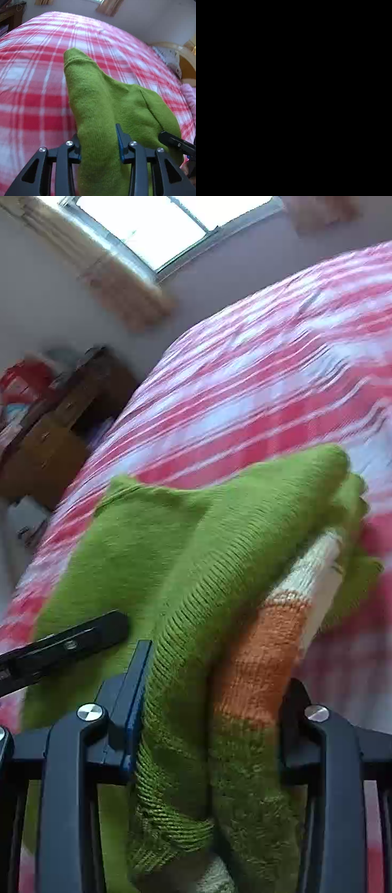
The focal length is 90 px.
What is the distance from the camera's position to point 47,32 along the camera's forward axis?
28.5cm

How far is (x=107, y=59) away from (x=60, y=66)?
0.182 m

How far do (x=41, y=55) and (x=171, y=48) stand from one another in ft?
6.068

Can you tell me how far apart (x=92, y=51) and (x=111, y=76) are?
0.130 m

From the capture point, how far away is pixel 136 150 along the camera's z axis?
6.7 cm

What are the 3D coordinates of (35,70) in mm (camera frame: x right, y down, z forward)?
(-148, -67, 177)

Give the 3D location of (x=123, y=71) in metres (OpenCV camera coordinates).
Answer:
(0.095, -0.097, 0.321)

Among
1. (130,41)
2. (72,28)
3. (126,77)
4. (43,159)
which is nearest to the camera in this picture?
(43,159)

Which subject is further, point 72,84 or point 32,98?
point 32,98

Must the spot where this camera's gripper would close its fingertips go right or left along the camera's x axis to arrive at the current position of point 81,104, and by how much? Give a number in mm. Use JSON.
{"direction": "left", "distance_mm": 23}

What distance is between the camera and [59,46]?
257mm

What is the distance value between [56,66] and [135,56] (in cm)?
46.6

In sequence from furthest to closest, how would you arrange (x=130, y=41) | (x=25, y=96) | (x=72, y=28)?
(x=130, y=41), (x=72, y=28), (x=25, y=96)

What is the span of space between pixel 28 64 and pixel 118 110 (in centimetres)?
24.0

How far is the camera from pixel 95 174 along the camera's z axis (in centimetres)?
6.9

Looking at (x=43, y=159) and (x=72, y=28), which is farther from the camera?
(x=72, y=28)

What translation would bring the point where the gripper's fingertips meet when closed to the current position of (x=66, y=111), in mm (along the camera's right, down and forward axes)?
(-63, -17, 34)

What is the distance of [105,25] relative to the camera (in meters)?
0.752

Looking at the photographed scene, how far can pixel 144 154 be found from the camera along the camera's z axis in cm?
6.0

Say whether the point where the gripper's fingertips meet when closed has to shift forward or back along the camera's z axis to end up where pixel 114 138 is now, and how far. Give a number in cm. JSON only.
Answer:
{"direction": "back", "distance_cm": 4.3}

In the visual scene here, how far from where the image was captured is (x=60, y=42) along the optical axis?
10.74 inches

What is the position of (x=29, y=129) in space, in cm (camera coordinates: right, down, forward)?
(-11.4, 5.0, 11.5)

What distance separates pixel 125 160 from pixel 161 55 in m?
1.496

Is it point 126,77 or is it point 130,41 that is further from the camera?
point 130,41

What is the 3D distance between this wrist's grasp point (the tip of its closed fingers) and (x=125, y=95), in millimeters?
78

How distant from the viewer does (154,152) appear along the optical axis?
2.50 inches

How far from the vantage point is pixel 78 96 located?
0.362 ft
